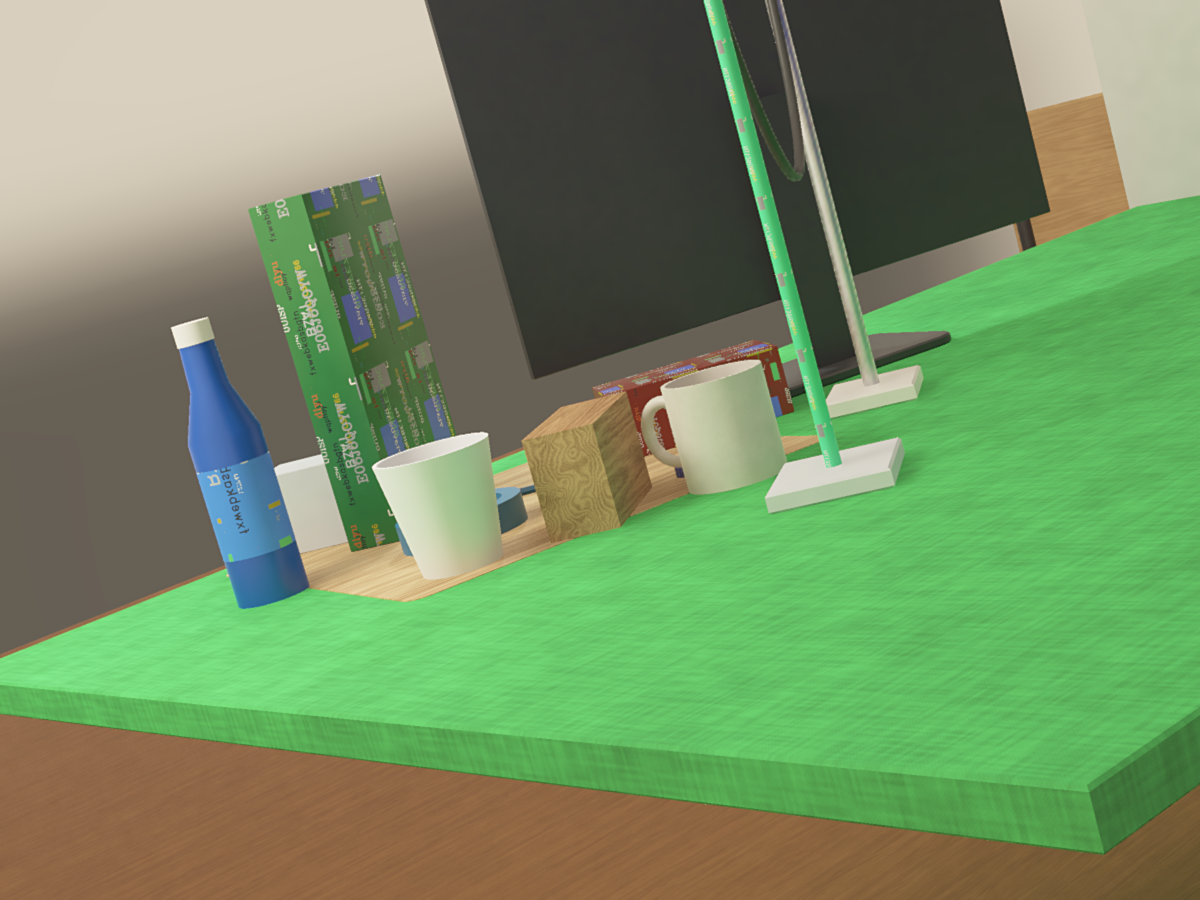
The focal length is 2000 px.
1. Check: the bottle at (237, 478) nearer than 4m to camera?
yes
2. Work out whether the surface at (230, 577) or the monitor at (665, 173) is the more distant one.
It would be the monitor at (665, 173).
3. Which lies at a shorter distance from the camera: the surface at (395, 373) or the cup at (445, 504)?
The cup at (445, 504) sits closer.
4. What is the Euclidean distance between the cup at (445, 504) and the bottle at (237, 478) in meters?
I get 0.20m.
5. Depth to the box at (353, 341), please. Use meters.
It's roughly 1.70m from the lens.
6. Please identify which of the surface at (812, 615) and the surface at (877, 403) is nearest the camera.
The surface at (812, 615), it seems.
